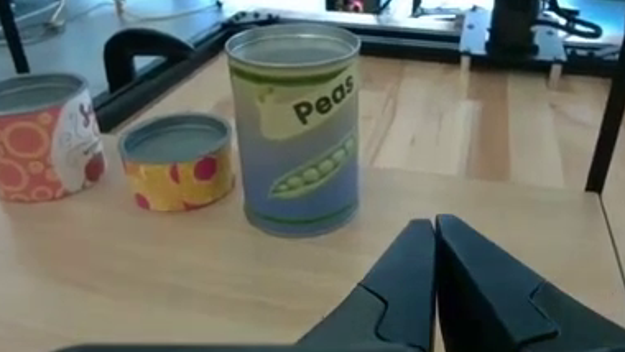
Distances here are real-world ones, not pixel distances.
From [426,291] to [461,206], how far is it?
0.815 ft

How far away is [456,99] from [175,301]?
386mm

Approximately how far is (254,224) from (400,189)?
0.09 meters

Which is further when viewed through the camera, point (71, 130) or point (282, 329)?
point (71, 130)

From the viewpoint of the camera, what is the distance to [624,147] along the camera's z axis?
0.45m

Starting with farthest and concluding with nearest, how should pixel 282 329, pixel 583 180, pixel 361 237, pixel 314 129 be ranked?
pixel 583 180, pixel 361 237, pixel 314 129, pixel 282 329

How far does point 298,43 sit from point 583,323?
0.25 metres

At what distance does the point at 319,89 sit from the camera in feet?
0.83

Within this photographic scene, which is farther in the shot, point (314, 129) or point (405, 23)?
point (405, 23)

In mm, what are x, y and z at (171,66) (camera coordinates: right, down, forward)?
(-149, -118, 591)

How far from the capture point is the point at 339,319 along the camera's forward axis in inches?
2.59

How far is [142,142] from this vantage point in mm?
335

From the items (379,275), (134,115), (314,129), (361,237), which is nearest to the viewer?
(379,275)

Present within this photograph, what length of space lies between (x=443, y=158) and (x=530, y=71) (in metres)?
0.24

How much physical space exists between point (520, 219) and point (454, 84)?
1.043 feet

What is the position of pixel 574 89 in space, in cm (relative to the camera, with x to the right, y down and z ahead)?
(29.4, -9.6, 56.0)

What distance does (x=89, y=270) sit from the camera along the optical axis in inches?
11.06

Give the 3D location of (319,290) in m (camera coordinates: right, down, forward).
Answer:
(0.004, 0.054, 0.258)

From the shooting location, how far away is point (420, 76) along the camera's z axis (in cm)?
60.4

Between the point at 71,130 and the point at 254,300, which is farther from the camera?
the point at 71,130

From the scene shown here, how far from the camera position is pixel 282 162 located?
274 millimetres

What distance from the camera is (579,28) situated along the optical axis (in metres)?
0.67

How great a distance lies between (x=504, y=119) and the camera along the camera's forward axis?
1.662ft
